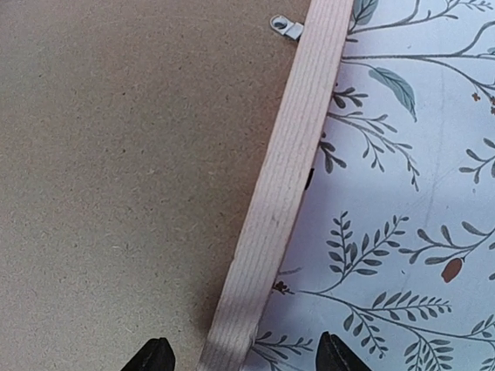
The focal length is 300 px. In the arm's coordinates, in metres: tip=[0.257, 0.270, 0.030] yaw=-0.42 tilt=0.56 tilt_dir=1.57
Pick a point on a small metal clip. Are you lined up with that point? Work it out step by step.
Small metal clip: at (292, 30)
Spot straight below the gripper: (248, 343)
Offset right in the image: about 0.022 m
Offset up in the image: about 0.125 m
Image right, in the arm's axes = (cos(yaw), sin(yaw)) = (cos(-0.42), sin(-0.42)) = (0.913, -0.408)
Image up, in the arm's axes = (-sin(yaw), cos(yaw)) = (0.408, 0.913)
Move = offset right * image right + offset up * image up = 0.022 * (0.913, -0.408) + 0.125 * (0.408, 0.913) = (0.071, 0.105) m
Target = tip + move = (0.257, 0.270) + (0.071, 0.105) = (0.328, 0.375) m
Length of the move = sqrt(0.071^2 + 0.105^2) = 0.127 m
Lined up (within 0.02 m)? 0.127 >= 0.02, so no
